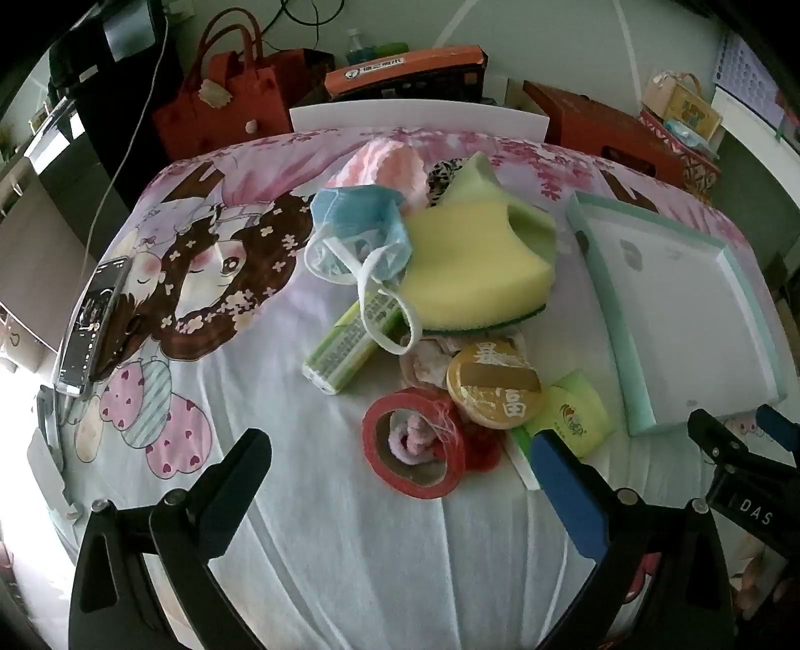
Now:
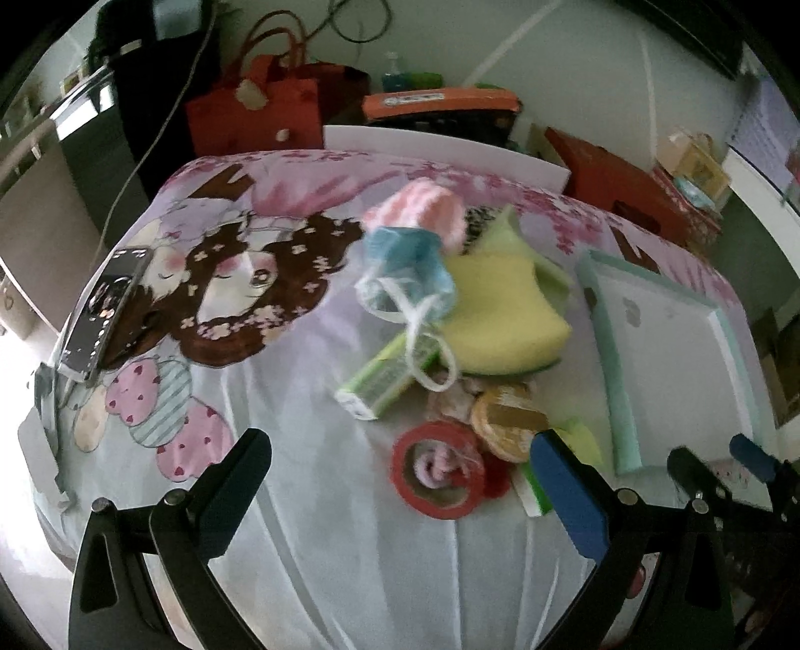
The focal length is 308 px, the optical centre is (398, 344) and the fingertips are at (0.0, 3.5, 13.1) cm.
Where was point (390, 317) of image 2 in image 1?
[341, 280]
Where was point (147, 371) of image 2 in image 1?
[133, 374]
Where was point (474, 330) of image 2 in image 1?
[435, 282]
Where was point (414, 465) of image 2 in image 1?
[388, 439]
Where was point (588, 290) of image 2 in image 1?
[579, 234]
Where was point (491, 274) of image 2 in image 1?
[458, 224]
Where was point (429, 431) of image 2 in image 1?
[398, 400]
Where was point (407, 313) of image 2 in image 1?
[355, 272]
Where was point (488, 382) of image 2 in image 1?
[464, 339]
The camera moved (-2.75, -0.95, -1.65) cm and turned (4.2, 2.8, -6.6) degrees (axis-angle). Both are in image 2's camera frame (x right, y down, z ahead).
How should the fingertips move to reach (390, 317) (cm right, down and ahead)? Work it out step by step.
Match in image 1: (341, 280)
Lens distortion: small
With the camera's turn undone = (341, 280) rotated by (-4.2, -2.8, 6.6) degrees = (333, 296)
Shift in x = 333 − 390 = -57 px
Pixels from centre = 333 − 398 = -65 px
Depth = (focal length × move right − pixels from centre × move ahead) / shift = (308 × (-2.75) − (-65) × (-1.65)) / (-57) = (-847 − 107.25) / (-57) = -954.25 / (-57) = 16.7 cm
Right of the camera = (x − centre x) × depth / focal length = (390 − 398) × 16.7 / 308 = -0.4 cm
Down from the camera = (y − centre y) × depth / focal length = (317 − 344) × 16.7 / 308 = -1.5 cm
Offset = (right, down, depth) − fingertips = (-0.4, -1.5, 16.7) − (0.0, 3.5, 13.1) = (-0.4, -5.0, 3.6) cm
Between the fingers? no
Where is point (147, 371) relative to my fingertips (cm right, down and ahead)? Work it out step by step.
Match in image 1: (133, 374)
Lens distortion: too large to triangulate
Depth by eye ≈ 18.8 cm
Right of the camera ≈ -20.5 cm
Down from the camera ≈ 2.2 cm
Offset = (right, down, depth) − fingertips = (-20.5, 2.2, 18.8) − (0.0, 3.5, 13.1) = (-20.5, -1.3, 5.7) cm
Between the fingers? no
